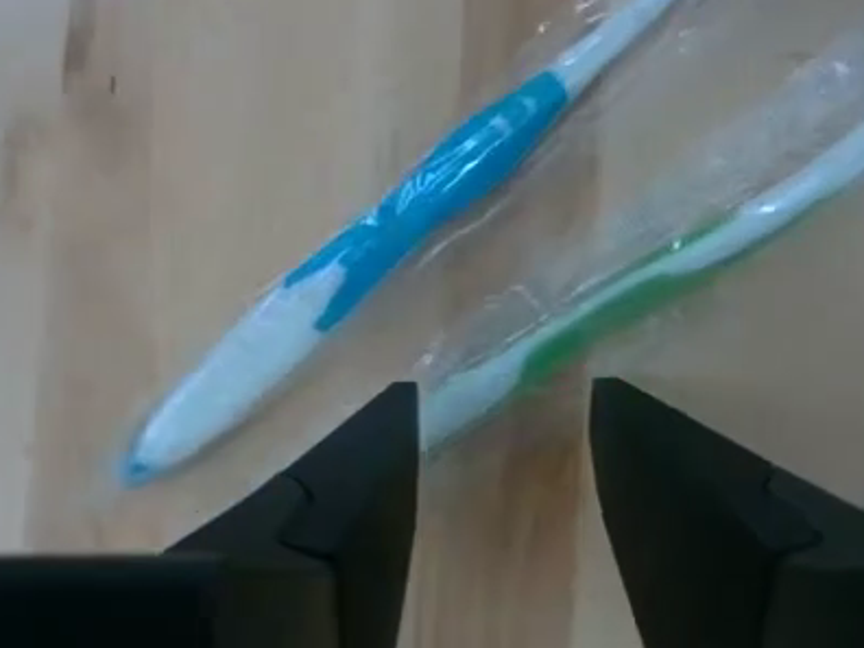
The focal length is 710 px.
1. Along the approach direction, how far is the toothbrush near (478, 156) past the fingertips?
The toothbrush near (478, 156) is 2.5 centimeters ahead.
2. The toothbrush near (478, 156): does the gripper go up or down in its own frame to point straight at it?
It's up in the gripper's frame.
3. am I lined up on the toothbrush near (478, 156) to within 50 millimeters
Yep
